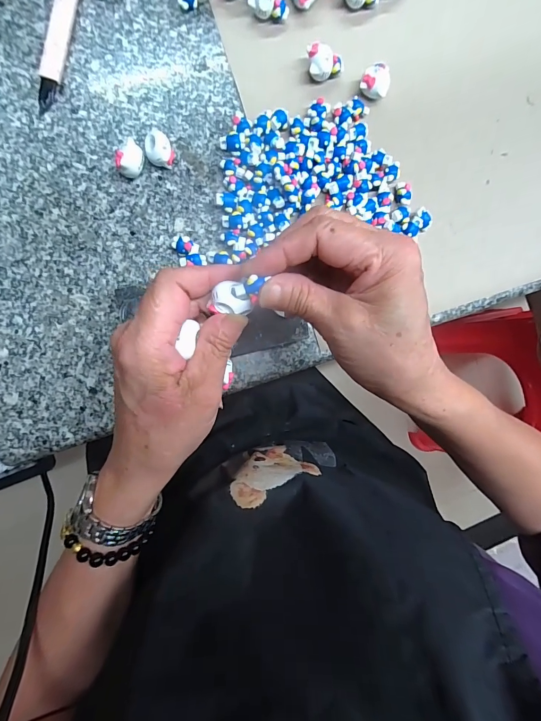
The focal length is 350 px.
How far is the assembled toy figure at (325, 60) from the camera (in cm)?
31.7
